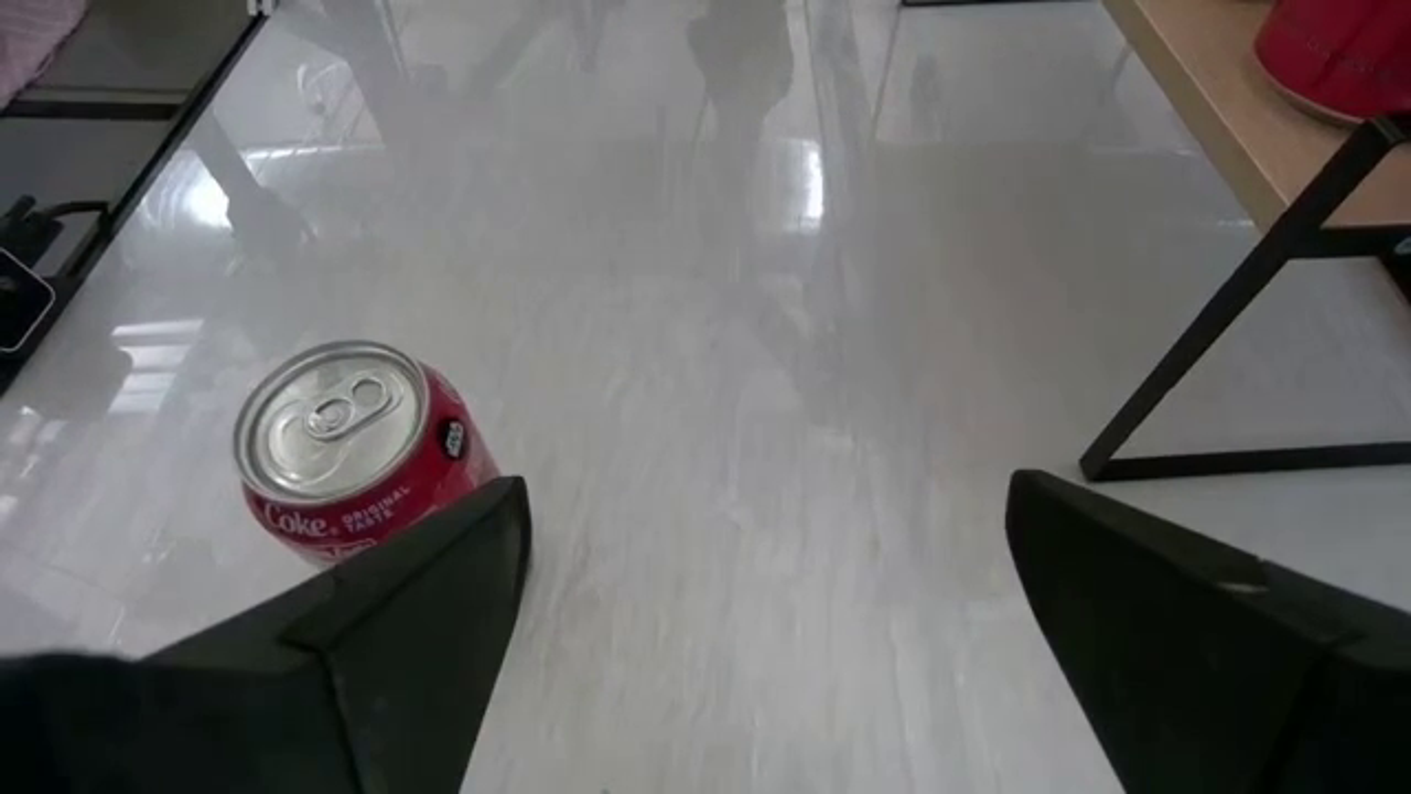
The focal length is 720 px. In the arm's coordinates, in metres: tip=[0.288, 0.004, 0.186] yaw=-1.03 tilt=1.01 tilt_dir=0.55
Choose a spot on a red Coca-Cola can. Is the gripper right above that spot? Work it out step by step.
Red Coca-Cola can: at (360, 448)
Where the gripper would land: (742, 767)
Error right in the image ~ -0.106 m
Error up in the image ~ 0.056 m
Image right, in the arm's axes = (cos(yaw), sin(yaw)) = (cos(-1.03), sin(-1.03)) = (0.515, -0.857)
Image up, in the arm's axes = (-sin(yaw), cos(yaw)) = (0.857, 0.515)
Move = error right * image right + error up * image up = -0.106 * (0.515, -0.857) + 0.056 * (0.857, 0.515) = (-0.007, 0.120) m
Goal = tip + move = (0.288, 0.004) + (-0.007, 0.120) = (0.281, 0.124) m
Length of the move = sqrt((-0.007)**2 + 0.120**2) = 0.120 m
Lined up (within 0.02 m)? 0.120 >= 0.02, so no
